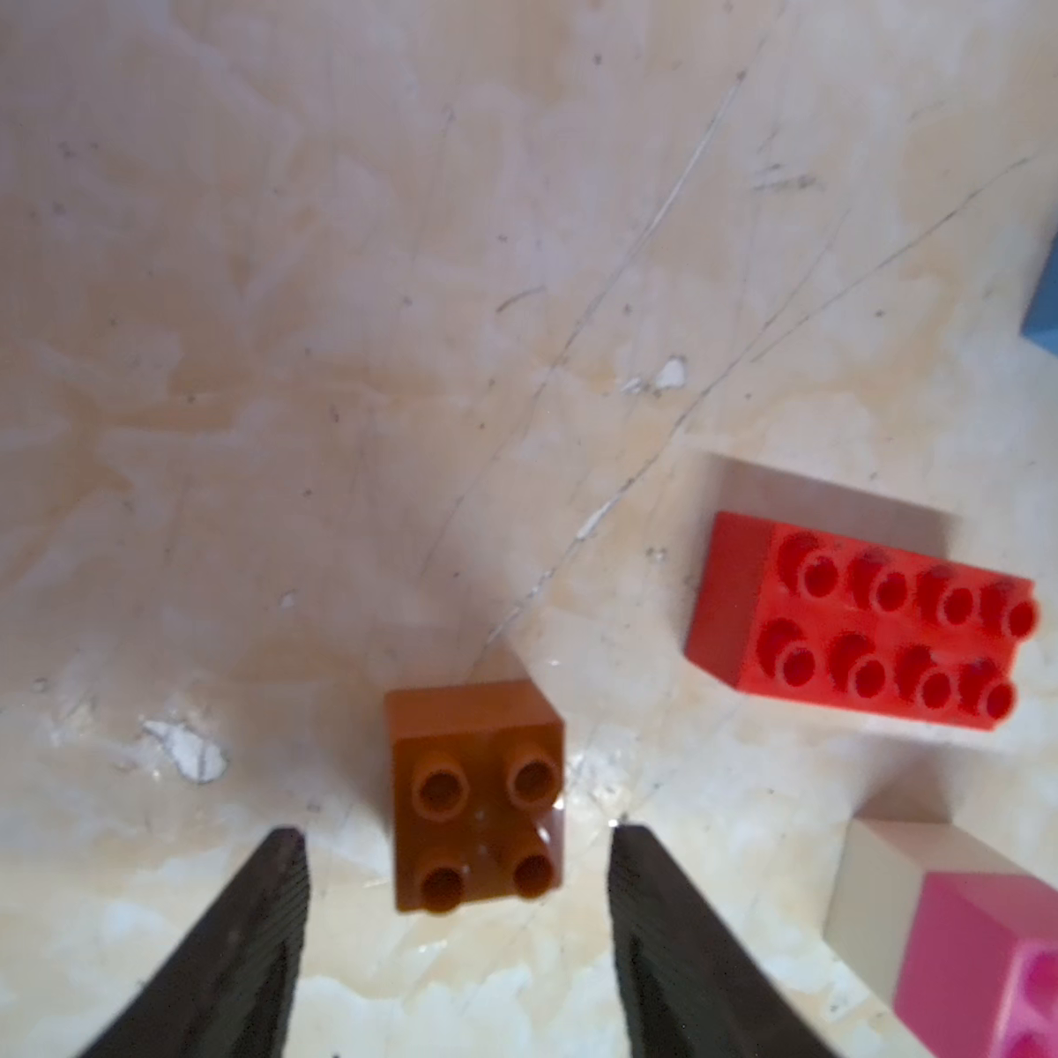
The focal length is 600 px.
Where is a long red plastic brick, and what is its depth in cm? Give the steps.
Position in the image: (843, 622)
Endpoints: (699, 593), (1013, 663)
Size in pixels = sqrt((1013 - 699)^2 + (663 - 593)^2) = 322 px
True size ≈ 6.7 cm
Distance from the camera = focal length * true size / size in pixels = 600 * 6.7 / 322 = 12.5 cm
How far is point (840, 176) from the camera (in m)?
0.126
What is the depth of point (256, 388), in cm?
10.9
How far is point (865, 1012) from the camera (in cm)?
15.3
